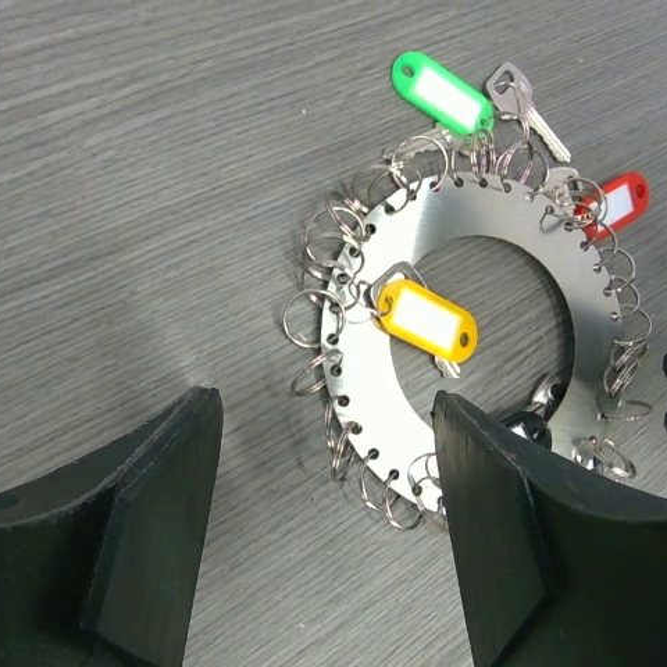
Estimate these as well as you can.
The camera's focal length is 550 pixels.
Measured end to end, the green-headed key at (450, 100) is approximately two inches.
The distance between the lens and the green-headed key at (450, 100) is nine inches.
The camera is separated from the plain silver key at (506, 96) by nine inches.
